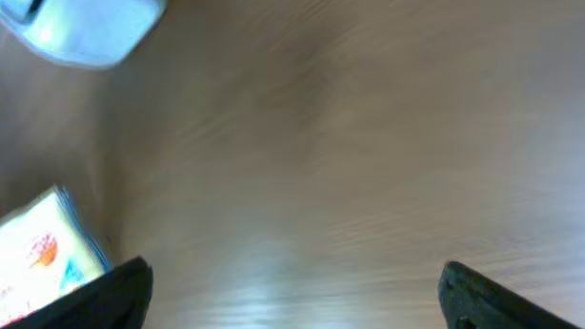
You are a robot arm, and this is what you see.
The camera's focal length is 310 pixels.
(1) Can you tell if the packet at <40, 249> is closer to the camera than the point at <300, 172>? True or false?
Solution: False
(2) Looking at this photo, what's the depth of the scanner at <83, 25>?
Solution: About 22.6 centimeters
(3) Range to the point at <573, 305>?
Solution: About 17.0 centimeters
(4) What's the depth of the point at <548, 301> in this frame?
Solution: About 17.5 centimeters
(5) What's the range from the camera to the point at <227, 101>?
Solution: About 24.2 centimeters
(6) Next, the distance between the point at <227, 101> and the packet at <40, 249>.
Solution: About 25.4 centimeters
(7) Is it the case that the point at <265, 72> is closer to the camera than the point at <66, 102>? True or false?
Solution: True
